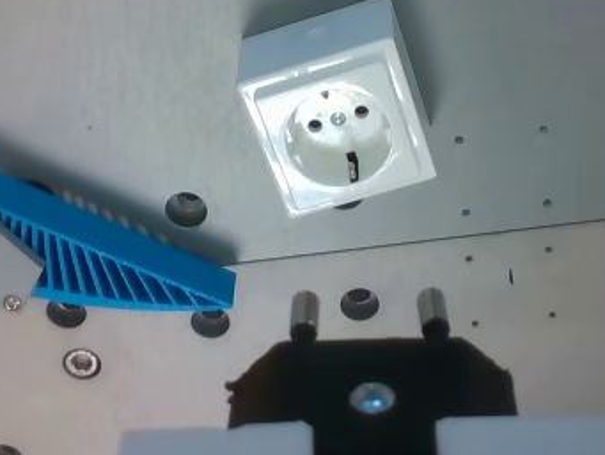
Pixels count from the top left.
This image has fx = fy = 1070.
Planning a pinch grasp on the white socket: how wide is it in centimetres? 6.2 centimeters.
